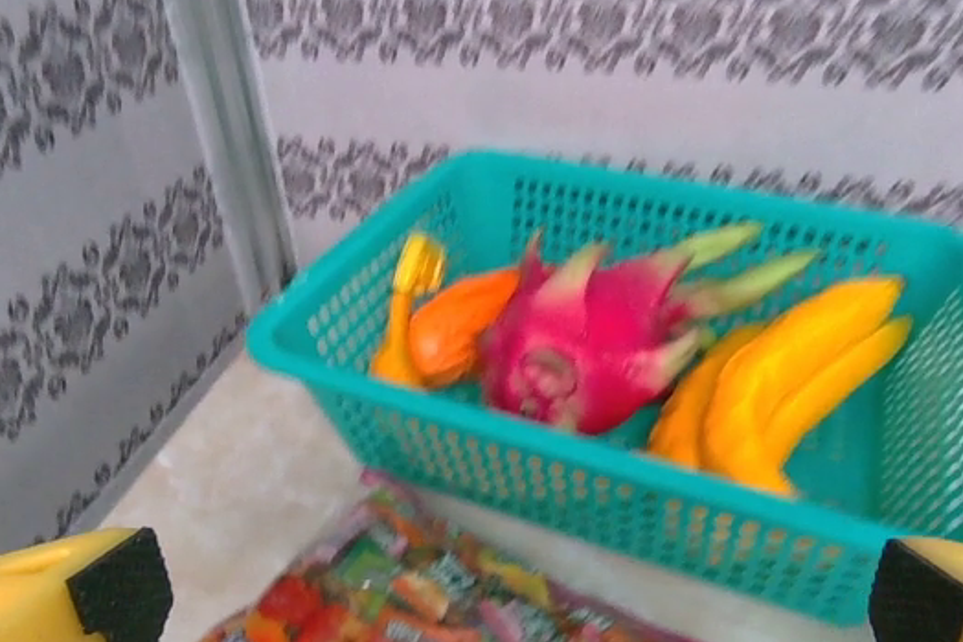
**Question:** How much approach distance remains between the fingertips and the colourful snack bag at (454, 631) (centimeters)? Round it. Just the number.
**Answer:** 13

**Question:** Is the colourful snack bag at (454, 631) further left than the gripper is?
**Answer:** Yes

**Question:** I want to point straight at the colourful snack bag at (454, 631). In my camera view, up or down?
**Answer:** down

